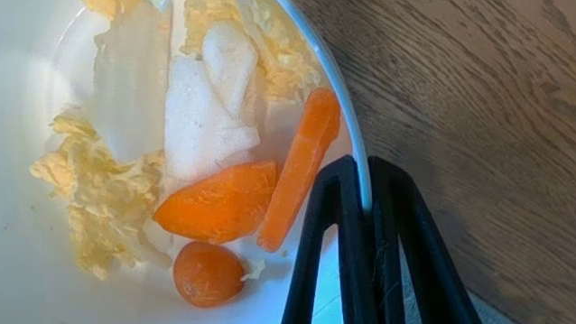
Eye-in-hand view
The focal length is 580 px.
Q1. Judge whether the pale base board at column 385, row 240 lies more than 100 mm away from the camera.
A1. no pale base board in this image

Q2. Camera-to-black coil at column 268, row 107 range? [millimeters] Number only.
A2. black coil not found

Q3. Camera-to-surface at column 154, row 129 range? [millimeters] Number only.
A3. 161

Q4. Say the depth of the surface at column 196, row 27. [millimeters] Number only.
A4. 151

